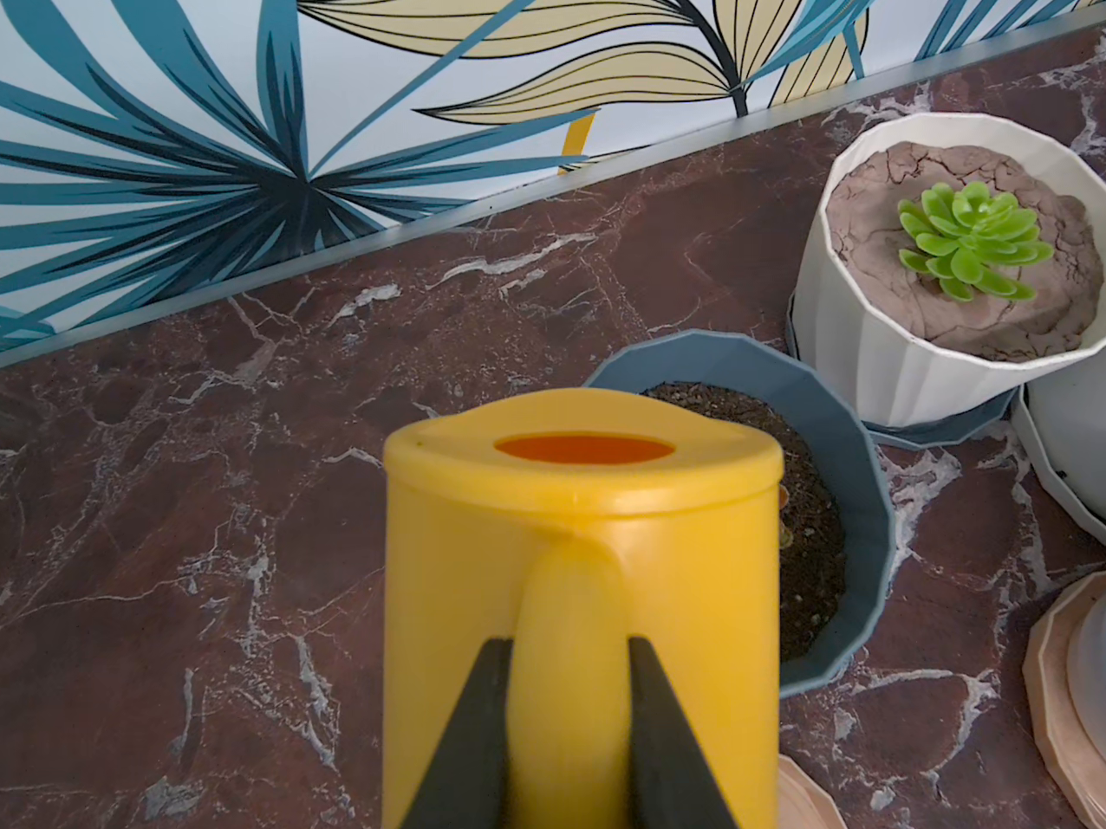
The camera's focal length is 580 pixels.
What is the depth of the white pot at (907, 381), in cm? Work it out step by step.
Actual size ~ 14.4 cm
Edge pixels: (892, 121), (1009, 389)
Apparent size = sqrt((1009 - 892)**2 + (389 - 121)**2) = 292 px
Distance = focal length * actual size / apparent size = 580 * 14.4 / 292 = 28.6 cm
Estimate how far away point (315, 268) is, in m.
0.46
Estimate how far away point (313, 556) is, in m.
0.36
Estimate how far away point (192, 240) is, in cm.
45.2
